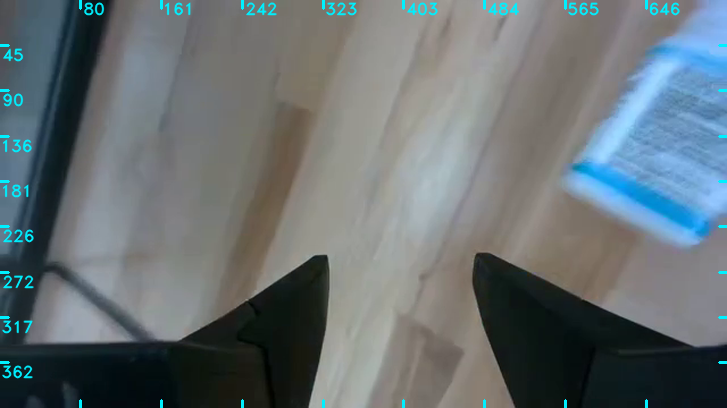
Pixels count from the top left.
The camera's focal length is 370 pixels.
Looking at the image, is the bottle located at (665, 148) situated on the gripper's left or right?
right
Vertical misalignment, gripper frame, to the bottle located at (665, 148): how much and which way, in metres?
up: 0.032 metres
